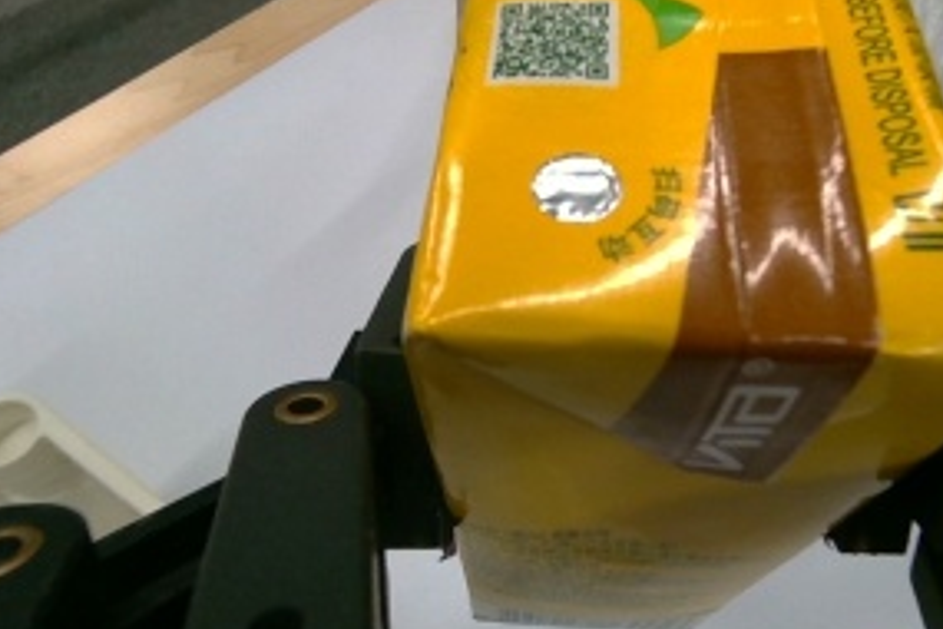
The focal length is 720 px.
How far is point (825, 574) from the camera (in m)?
0.256
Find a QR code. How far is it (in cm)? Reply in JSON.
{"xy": [550, 41], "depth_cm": 6.5}
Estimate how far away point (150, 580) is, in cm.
6.8
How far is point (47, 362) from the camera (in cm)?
26.6
